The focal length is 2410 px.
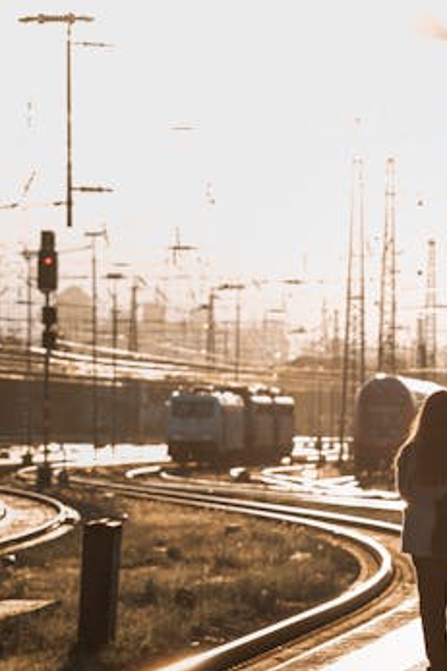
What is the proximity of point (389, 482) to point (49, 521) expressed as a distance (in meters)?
24.7

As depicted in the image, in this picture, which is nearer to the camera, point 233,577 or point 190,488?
point 233,577

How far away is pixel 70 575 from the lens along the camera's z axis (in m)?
31.6

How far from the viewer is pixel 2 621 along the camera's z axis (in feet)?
73.4

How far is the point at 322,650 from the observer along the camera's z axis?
60.9 ft

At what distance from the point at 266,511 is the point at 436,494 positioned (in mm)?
35189

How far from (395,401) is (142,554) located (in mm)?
34971

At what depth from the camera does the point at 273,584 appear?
27997 millimetres

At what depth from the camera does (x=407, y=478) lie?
46.2 feet

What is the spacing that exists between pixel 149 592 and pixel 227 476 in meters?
49.8

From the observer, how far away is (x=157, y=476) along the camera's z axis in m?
74.7

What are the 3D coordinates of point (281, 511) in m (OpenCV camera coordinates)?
(1.16, 3.52, 48.15)

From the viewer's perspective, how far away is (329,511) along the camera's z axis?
49.8 m

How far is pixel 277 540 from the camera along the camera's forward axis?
39.7 m

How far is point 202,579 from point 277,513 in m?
17.5

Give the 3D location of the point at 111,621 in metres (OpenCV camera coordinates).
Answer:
(-0.91, 2.32, 19.51)

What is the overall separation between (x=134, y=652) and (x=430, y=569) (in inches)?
235

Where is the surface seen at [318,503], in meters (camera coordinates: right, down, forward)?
(2.10, 3.73, 53.40)
